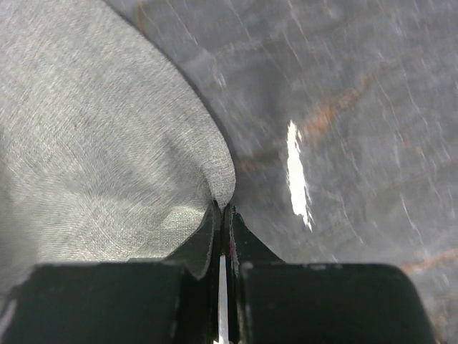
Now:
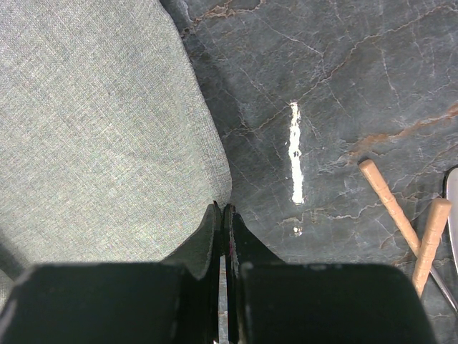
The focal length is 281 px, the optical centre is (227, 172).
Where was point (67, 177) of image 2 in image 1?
hidden
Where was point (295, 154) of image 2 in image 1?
hidden
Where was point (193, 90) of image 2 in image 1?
hidden
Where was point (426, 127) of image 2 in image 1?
[450, 259]
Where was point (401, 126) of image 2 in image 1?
[424, 258]
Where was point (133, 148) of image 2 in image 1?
hidden
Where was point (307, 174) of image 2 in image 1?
hidden
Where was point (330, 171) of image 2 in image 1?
hidden
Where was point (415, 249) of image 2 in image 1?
out of view
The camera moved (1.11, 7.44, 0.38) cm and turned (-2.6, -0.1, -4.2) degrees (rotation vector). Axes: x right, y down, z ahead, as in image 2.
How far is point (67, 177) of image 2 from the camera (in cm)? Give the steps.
In image 1: hidden, so can't triangulate
Depth ≈ 18.9 cm
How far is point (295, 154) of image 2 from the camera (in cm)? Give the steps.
In image 1: hidden, so can't triangulate
Depth ≈ 16.6 cm
